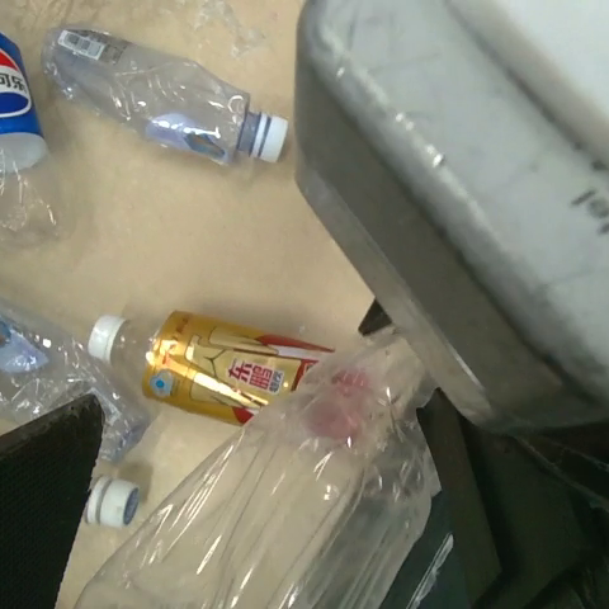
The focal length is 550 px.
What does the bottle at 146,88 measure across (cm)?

6.0 centimeters

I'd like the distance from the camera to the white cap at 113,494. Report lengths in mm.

357 millimeters

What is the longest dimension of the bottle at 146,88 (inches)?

7.1 inches

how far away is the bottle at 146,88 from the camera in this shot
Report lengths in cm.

37.7 centimeters

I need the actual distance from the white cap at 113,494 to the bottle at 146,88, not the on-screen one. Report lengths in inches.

10.9 inches

